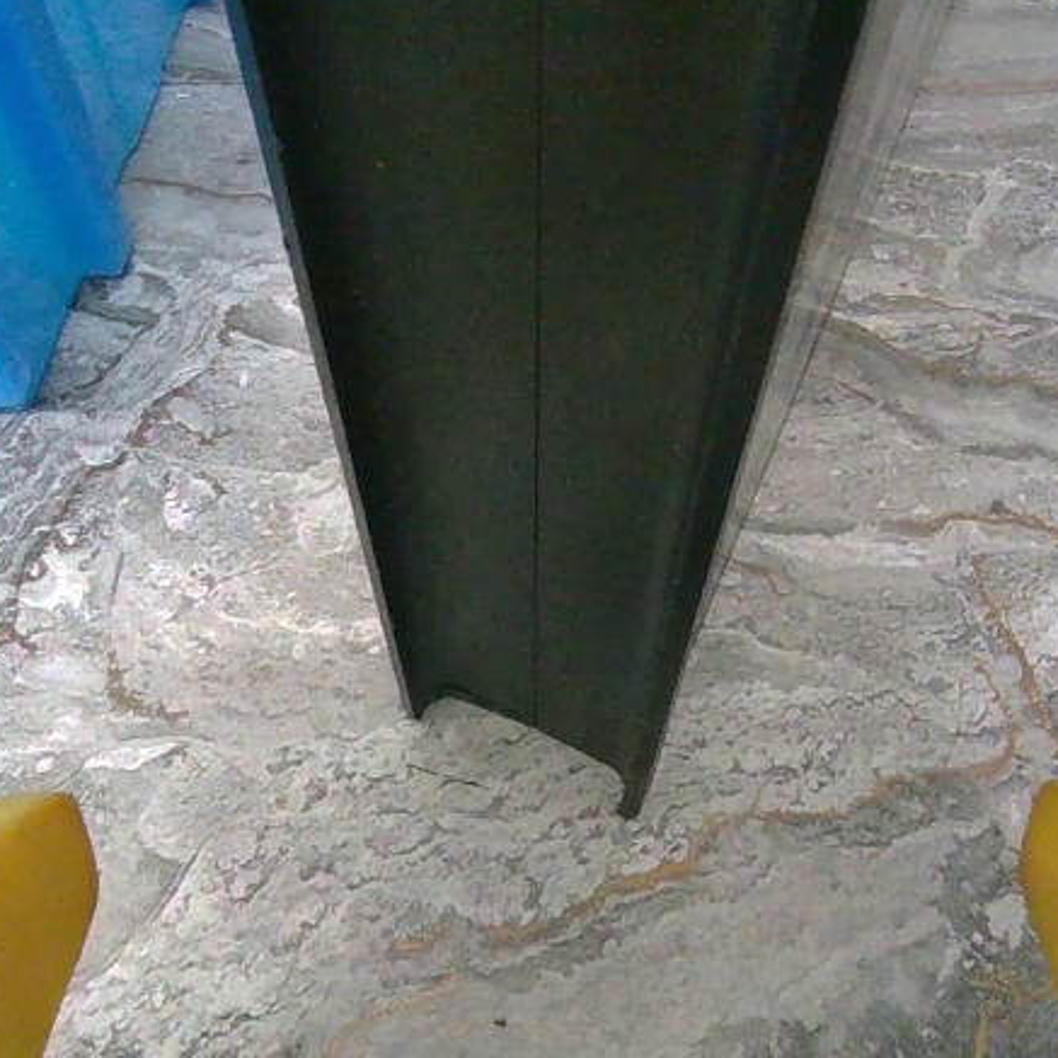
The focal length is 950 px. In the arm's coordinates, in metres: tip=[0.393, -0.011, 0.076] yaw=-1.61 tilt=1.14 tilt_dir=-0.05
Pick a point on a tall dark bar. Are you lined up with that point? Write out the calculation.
Tall dark bar: pixel (548, 260)
Where the gripper would land if it went straight down: (556, 976)
Offset right in the image ≈ -0.001 m
Offset up in the image ≈ 0.029 m
Image right, in the arm's axes = (cos(yaw), sin(yaw)) = (cos(-1.61), sin(-1.61)) = (-0.039, -0.999)
Image up, in the arm's axes = (-sin(yaw), cos(yaw)) = (0.999, -0.039)
Move = offset right · image right + offset up · image up = -0.001 · (-0.039, -0.999) + 0.029 · (0.999, -0.039) = (0.029, 0.000) m
Goal = tip + move = (0.393, -0.011) + (0.029, 0.000) = (0.422, -0.011) m
Distance to move = √(0.029² + 0.000²) = 0.029 m
Lined up (within 0.02 m)? 0.029 ≥ 0.02, so no
